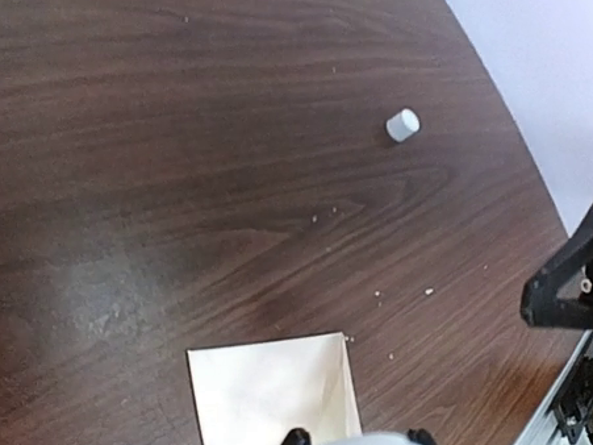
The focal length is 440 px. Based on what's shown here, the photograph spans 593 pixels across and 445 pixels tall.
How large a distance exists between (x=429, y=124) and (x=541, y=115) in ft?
1.01

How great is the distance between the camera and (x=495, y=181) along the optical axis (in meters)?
0.50

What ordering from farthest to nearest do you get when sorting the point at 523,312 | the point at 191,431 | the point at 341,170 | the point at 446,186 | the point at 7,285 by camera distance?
the point at 446,186, the point at 341,170, the point at 191,431, the point at 7,285, the point at 523,312

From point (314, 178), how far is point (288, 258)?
0.240ft

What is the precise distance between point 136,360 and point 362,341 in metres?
0.16

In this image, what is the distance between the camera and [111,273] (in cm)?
23.5

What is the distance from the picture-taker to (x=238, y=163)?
0.31 metres

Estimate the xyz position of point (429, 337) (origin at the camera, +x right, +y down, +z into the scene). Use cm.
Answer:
(10.9, 9.6, 34.8)

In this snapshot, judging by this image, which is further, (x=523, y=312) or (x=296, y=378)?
(x=296, y=378)

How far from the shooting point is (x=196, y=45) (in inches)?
12.80

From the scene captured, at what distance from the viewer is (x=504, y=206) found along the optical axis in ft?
1.62

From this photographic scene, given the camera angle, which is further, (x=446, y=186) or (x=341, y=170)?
(x=446, y=186)

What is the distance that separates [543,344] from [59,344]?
481 mm

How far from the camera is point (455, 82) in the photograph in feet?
1.77

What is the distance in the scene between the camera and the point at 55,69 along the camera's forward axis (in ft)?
0.83

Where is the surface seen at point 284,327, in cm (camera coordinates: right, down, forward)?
(-0.8, 6.8, 28.2)

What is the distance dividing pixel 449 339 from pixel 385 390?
0.09 meters

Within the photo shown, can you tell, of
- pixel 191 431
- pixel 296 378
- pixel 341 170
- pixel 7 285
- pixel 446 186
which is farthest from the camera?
pixel 446 186

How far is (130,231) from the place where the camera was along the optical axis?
250mm

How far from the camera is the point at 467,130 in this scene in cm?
50.6

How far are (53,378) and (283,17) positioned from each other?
35.4cm

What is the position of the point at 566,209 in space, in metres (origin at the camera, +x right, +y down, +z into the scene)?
(0.437, -0.020, 0.627)

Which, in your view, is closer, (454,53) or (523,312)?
(523,312)
